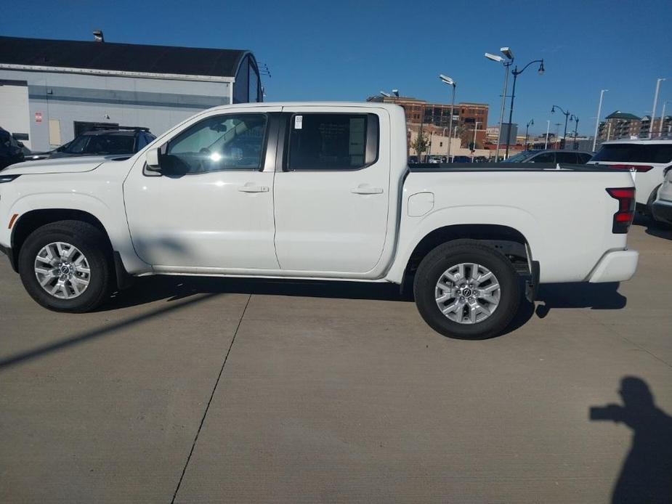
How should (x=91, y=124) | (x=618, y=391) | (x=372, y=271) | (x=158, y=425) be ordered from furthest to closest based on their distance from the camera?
(x=91, y=124) > (x=372, y=271) > (x=618, y=391) > (x=158, y=425)

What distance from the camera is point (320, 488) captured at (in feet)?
8.98

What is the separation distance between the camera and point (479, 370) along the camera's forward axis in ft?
13.6

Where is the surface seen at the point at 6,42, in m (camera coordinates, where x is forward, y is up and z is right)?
(27.56, 10.68, -16.78)

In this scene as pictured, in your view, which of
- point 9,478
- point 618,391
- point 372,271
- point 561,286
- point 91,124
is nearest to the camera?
point 9,478

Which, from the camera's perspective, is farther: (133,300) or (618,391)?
(133,300)

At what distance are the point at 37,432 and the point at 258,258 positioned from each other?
86.9 inches

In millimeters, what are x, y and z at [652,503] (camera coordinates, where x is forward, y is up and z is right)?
(2674, -1245, 1563)

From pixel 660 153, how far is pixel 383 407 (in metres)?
10.5

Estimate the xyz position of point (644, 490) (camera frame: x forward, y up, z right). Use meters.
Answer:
(2.78, -1.23, 1.59)

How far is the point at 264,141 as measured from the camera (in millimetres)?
4785

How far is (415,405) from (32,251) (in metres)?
3.68

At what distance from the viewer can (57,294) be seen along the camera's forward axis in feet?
16.4

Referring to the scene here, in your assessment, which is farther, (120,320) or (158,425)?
(120,320)

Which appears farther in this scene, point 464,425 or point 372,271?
point 372,271

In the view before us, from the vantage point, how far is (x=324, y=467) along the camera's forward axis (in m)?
2.91

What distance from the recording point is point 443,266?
15.0 ft

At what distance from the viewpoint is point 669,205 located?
31.2 ft

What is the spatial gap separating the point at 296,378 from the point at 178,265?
68.4 inches

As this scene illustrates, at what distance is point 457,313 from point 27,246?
3904 millimetres

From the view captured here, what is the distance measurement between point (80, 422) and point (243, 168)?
7.94ft

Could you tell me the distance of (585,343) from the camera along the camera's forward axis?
477 cm

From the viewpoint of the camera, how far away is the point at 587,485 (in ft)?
9.22
